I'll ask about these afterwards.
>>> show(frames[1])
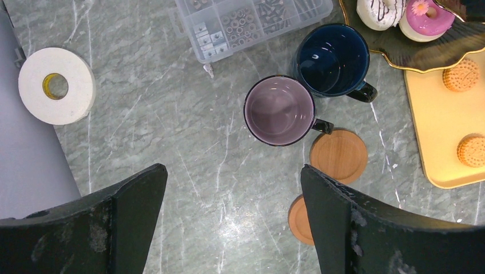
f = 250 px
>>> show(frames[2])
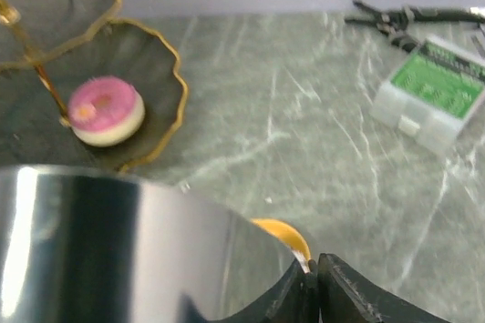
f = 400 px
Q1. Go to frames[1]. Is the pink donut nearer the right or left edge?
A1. Right.

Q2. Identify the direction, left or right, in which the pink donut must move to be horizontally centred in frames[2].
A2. Right.

